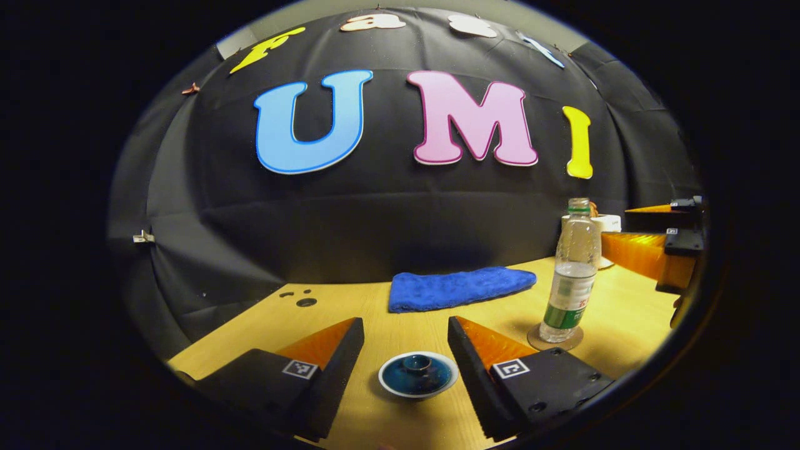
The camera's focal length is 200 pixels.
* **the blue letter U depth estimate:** 37.4cm.
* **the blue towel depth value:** 43.6cm.
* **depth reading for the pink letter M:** 37.5cm.
